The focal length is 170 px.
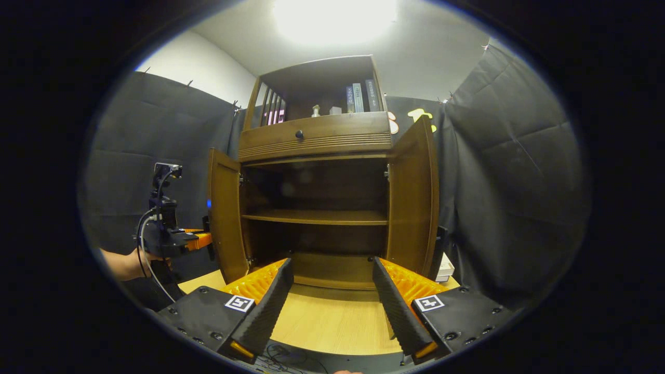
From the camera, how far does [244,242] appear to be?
57.5cm

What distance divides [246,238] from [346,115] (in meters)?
0.643

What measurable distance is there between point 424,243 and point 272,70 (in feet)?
3.270

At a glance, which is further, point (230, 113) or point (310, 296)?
point (230, 113)

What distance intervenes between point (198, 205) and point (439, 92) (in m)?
2.286

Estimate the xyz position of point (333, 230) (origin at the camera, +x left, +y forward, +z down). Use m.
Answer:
(0.001, 0.923, 0.257)

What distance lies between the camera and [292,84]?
740 millimetres

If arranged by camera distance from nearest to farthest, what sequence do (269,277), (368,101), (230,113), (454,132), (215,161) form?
1. (269,277)
2. (215,161)
3. (368,101)
4. (454,132)
5. (230,113)

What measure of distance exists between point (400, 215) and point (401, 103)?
4.180 ft

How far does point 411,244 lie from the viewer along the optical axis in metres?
0.256

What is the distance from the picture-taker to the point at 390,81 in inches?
47.29

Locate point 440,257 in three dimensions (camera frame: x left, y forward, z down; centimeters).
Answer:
(-16.7, 20.2, 11.7)

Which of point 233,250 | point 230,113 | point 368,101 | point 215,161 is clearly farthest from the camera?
point 230,113

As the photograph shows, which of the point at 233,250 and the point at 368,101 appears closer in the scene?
the point at 233,250

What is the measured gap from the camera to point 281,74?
0.633 m

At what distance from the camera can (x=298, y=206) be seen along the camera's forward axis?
3.124 feet

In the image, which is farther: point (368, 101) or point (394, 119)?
point (394, 119)

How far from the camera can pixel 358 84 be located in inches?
24.47

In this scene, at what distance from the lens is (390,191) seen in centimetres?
45.1

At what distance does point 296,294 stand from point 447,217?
105.8 cm

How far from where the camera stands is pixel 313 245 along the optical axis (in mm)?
949

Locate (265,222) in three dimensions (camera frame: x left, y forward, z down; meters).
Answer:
(0.337, 0.767, 0.178)

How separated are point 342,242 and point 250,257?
51.9cm
